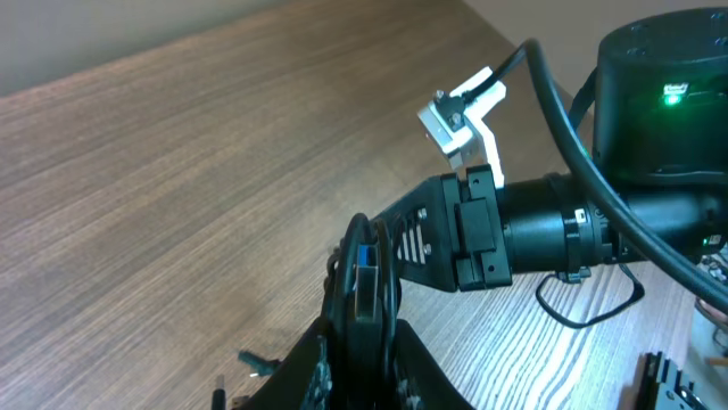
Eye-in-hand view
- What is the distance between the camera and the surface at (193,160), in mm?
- The estimated depth of the surface at (193,160) from the camera is 404 millimetres.
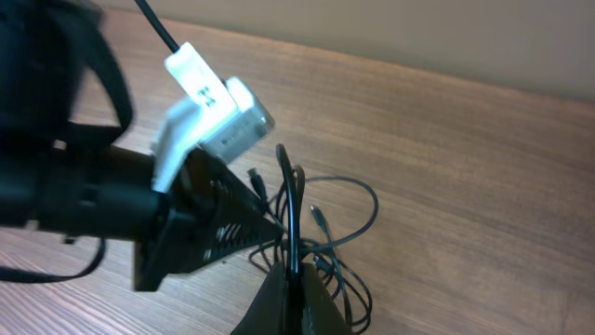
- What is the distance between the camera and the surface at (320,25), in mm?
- The estimated depth of the surface at (320,25) from the camera is 521 millimetres.
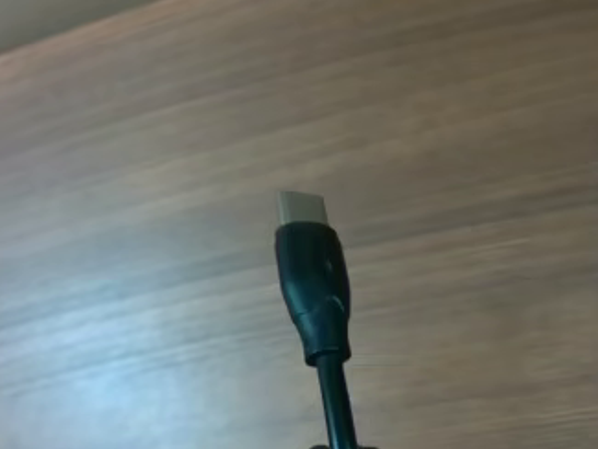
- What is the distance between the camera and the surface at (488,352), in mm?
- The estimated depth of the surface at (488,352) from the camera is 330 millimetres.
